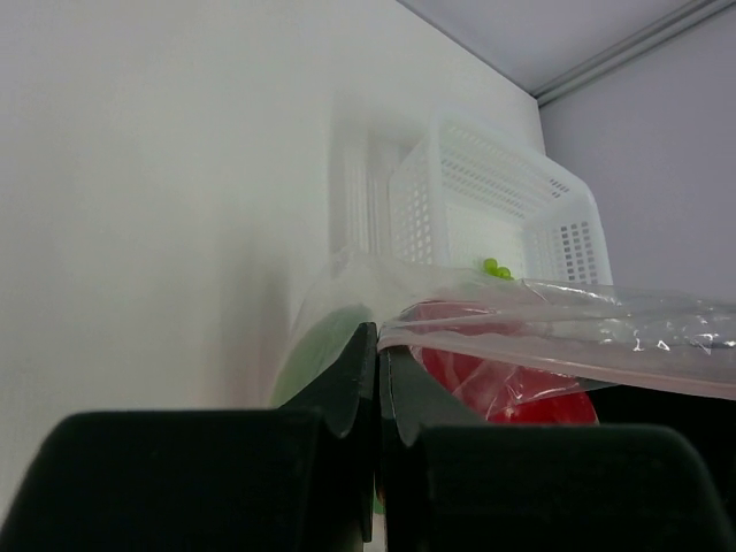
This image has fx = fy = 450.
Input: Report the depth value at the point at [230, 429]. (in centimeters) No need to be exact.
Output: about 3 cm
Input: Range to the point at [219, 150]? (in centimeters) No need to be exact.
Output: about 38 cm
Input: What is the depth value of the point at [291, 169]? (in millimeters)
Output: about 422 mm
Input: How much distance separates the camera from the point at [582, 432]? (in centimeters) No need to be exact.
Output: about 3 cm
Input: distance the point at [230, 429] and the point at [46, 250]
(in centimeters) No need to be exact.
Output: about 32 cm
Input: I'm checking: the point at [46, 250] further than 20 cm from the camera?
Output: yes
